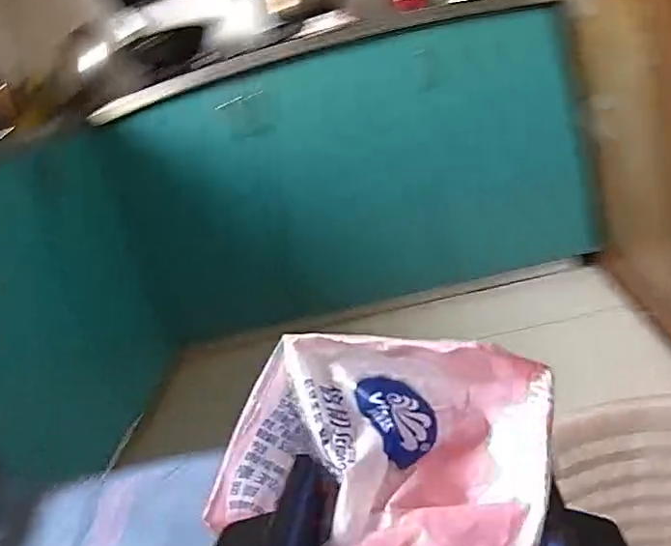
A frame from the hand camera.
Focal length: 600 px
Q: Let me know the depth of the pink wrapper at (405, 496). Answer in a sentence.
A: The camera sees the pink wrapper at (405, 496) at a depth of 10 centimetres.
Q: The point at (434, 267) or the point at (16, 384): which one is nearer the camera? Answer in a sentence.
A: Weighing the point at (434, 267) against the point at (16, 384) for camera distance, the nearer is the point at (16, 384).
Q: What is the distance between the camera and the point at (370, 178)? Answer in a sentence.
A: The camera sees the point at (370, 178) at a depth of 160 centimetres.
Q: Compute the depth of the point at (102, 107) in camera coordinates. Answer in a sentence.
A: Measured from the camera, the point at (102, 107) is 156 centimetres away.
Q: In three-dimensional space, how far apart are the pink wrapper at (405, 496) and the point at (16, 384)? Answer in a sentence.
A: The segment joining the pink wrapper at (405, 496) and the point at (16, 384) has a length of 118 centimetres.
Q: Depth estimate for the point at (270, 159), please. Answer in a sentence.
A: The point at (270, 159) appears at a camera distance of 161 centimetres.
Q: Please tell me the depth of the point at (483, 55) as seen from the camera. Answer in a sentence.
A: From the viewpoint of this photo, the point at (483, 55) is 147 centimetres away.
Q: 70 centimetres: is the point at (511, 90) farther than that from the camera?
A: Yes
